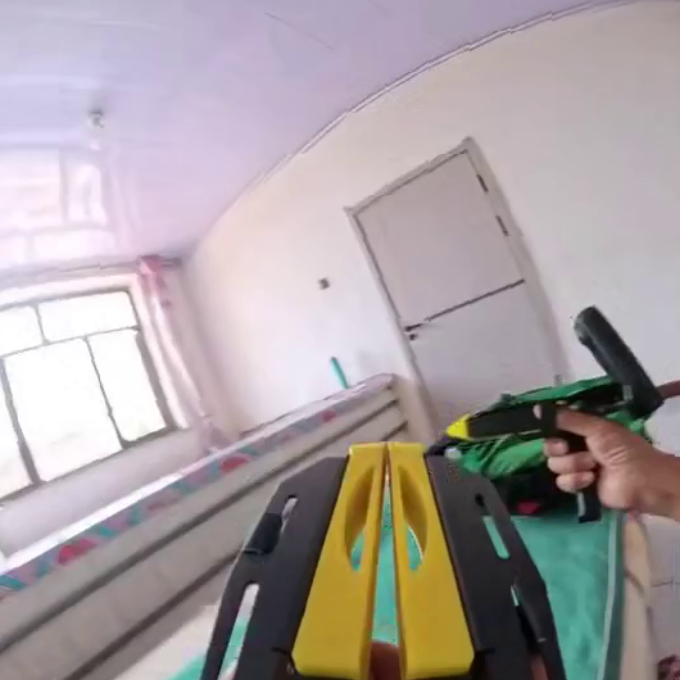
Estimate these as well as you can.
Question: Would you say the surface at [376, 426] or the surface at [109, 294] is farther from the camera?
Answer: the surface at [109, 294]

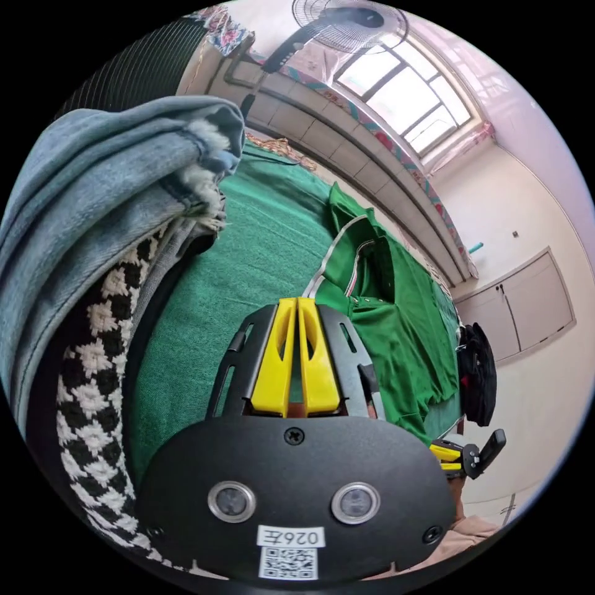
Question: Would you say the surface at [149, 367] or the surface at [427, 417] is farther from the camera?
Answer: the surface at [427, 417]

